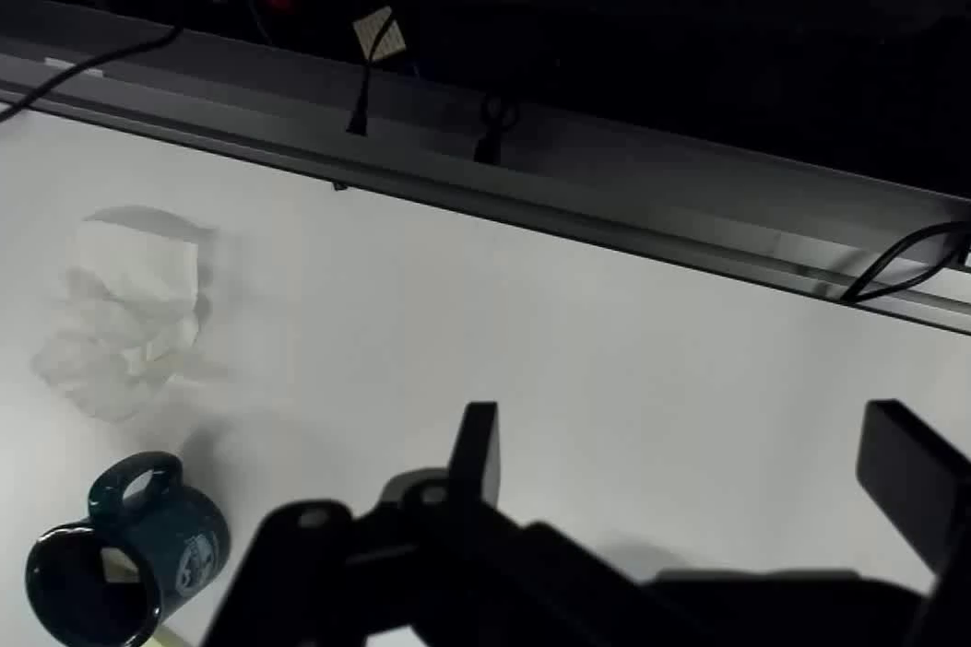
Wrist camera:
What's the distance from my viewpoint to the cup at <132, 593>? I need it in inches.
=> ~20.6 in
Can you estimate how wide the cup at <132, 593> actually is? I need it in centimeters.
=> ~9.1 cm
